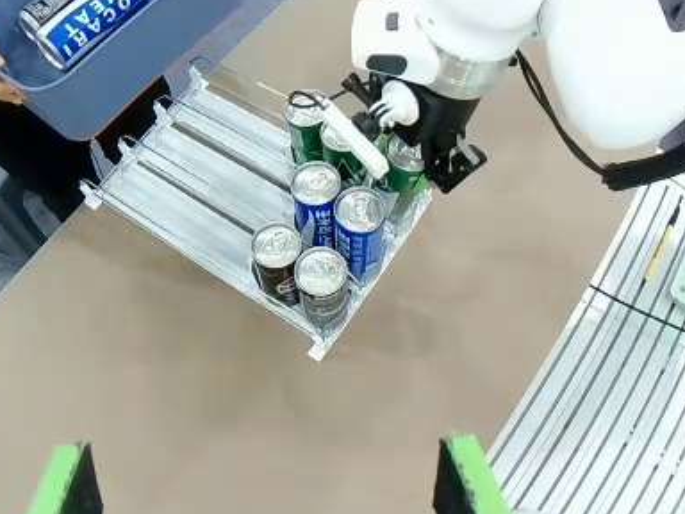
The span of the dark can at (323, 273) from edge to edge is 0.05 metres.
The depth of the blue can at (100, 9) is 0.63 metres.
